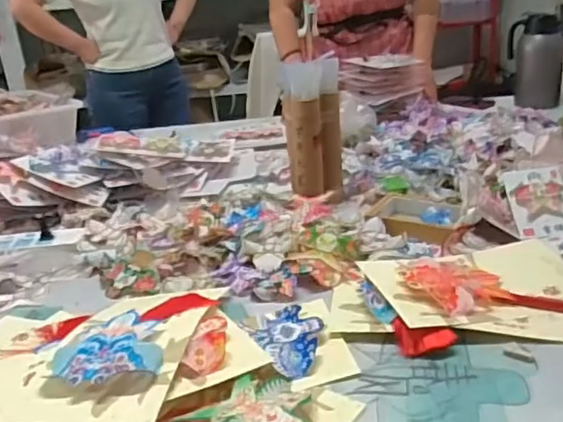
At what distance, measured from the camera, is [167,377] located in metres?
0.66

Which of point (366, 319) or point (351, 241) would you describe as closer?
point (366, 319)

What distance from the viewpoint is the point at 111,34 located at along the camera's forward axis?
1.93m

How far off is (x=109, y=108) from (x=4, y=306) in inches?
49.28

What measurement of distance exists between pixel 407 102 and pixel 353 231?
2.657ft

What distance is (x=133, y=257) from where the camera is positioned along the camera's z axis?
1.00 metres

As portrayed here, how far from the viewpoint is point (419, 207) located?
108.8 cm

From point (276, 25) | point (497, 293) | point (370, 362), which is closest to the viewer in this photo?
point (370, 362)

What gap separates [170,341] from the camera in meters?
0.70

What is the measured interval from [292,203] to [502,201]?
0.40m

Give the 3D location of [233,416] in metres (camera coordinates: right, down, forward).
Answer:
(-0.051, 0.220, 0.632)

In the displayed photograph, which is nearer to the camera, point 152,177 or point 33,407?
point 33,407

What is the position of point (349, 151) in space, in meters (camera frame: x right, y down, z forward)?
(0.172, -0.150, 1.446)

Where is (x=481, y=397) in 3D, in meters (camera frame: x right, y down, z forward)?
(0.222, 0.206, 0.647)

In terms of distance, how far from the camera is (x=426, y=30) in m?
1.82

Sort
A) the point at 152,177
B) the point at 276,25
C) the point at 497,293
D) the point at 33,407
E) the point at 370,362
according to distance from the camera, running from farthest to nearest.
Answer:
the point at 276,25 > the point at 152,177 > the point at 497,293 > the point at 370,362 > the point at 33,407

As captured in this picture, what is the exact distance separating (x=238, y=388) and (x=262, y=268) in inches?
10.90

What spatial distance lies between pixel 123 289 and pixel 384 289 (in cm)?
42.0

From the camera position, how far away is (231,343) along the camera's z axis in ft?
2.43

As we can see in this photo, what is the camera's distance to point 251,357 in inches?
28.22

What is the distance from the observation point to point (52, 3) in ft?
6.06

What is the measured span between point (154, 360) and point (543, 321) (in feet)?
1.63
